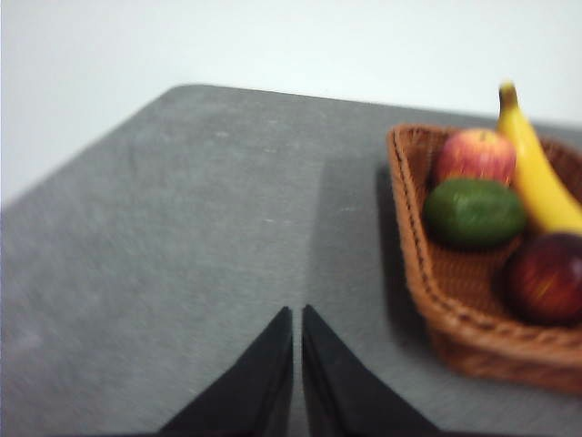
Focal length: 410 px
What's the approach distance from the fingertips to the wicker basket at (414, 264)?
About 113 mm along the axis.
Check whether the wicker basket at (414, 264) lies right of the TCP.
Yes.
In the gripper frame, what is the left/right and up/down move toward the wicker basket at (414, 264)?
It's 67 mm right and 39 mm down.
